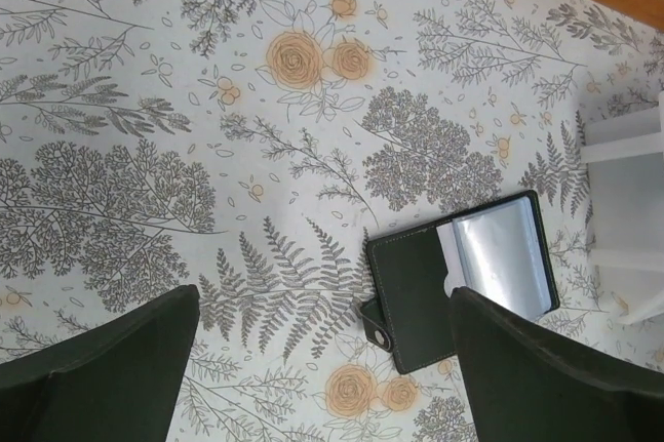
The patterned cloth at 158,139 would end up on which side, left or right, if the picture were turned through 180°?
Right
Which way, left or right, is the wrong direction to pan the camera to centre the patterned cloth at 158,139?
Right
